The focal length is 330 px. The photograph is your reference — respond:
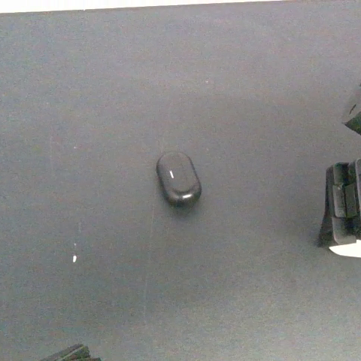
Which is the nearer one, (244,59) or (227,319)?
(227,319)

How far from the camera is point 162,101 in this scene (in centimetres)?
43.4

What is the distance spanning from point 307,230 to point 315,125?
0.155 metres

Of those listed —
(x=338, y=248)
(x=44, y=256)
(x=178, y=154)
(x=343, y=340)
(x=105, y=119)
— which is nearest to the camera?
(x=343, y=340)

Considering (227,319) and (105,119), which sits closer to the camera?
(227,319)

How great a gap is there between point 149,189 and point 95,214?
0.196 ft

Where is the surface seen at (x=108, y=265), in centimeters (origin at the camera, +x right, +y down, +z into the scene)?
(-6.6, 8.0, 32.0)

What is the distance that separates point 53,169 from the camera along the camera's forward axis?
1.243 feet

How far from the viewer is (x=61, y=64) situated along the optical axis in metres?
0.469

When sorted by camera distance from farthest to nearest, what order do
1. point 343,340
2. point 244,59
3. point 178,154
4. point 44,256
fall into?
point 244,59
point 178,154
point 44,256
point 343,340

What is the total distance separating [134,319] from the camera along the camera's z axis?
29.4 centimetres

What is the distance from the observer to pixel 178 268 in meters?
0.316

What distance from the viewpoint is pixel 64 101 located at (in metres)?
0.434

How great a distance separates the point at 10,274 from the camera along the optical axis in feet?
1.045

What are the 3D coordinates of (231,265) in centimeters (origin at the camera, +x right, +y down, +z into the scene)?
(5.0, 8.3, 31.7)

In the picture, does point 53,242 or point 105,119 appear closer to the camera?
point 53,242

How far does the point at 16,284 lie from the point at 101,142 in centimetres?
17.0

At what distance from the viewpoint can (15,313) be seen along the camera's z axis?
11.83 inches

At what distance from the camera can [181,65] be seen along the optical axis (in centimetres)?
47.2

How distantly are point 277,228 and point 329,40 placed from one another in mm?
364

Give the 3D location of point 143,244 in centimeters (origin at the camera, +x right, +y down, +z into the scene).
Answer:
(-3.5, 6.3, 33.1)

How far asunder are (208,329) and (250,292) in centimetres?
5.1

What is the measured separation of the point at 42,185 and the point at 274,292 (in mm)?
262
